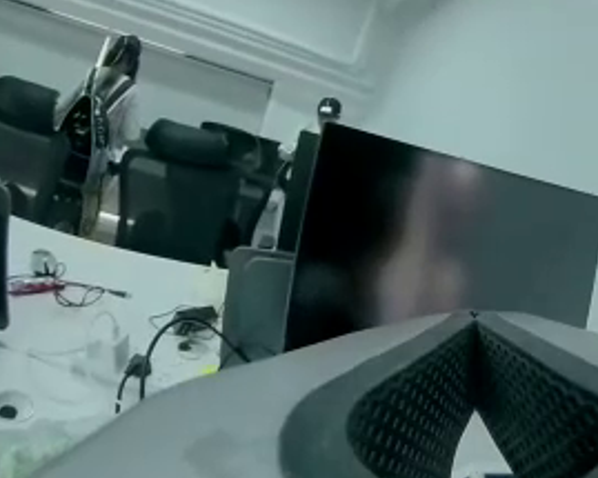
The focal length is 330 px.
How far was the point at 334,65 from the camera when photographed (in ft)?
8.888

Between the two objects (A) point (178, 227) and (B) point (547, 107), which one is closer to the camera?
(B) point (547, 107)

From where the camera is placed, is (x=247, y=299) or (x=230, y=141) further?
(x=230, y=141)

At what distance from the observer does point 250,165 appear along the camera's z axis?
163.9 cm

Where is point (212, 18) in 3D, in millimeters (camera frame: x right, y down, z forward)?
(-819, -1634, 2478)

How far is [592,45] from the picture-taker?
30.71 inches

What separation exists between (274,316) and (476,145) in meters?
1.419

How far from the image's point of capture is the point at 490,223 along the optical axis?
46.8cm

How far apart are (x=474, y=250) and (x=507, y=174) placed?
0.138 meters

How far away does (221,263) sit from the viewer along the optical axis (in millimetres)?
1676

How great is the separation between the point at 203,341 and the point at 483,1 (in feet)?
6.948

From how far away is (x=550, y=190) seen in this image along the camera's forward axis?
47.7cm

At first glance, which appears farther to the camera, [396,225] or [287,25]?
[287,25]

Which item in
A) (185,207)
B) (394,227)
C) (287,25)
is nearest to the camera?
(394,227)

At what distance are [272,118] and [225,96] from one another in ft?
1.521

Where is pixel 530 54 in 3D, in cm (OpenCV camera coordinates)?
(99.5, -83.5, 111.1)

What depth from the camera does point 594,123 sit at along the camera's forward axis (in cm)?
81.3

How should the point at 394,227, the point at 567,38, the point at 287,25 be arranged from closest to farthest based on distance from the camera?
the point at 394,227 < the point at 567,38 < the point at 287,25

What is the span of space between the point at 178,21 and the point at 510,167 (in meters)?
2.705

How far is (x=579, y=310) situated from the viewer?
0.551 m

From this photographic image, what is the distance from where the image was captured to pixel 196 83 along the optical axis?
9.783 ft

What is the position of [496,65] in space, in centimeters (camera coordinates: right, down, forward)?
(94.7, -87.7, 133.8)

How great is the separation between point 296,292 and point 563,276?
0.500 metres
